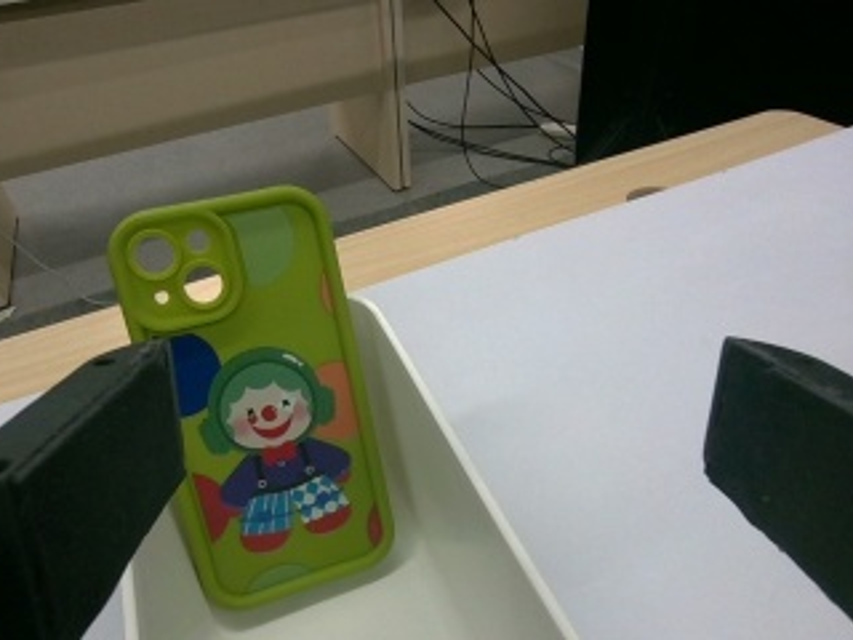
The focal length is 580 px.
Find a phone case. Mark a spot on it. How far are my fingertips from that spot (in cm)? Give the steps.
Where the fingertips would meet: at (446, 359), depth ≈ 11.4 cm
Phone case: at (286, 518), depth ≈ 21.8 cm
Forward = object depth − fingertip depth = 21.8 − 11.4 = 10.4 cm
Right of the fingertips ≈ -5.1 cm
Down from the fingertips ≈ 6.7 cm
Straight-line distance = √(forward² + right² + down²) = √(10.4² + (-5.1)² + 6.7²) = 13.4 cm
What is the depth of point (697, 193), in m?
0.444
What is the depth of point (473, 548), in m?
0.176
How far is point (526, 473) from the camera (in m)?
0.266
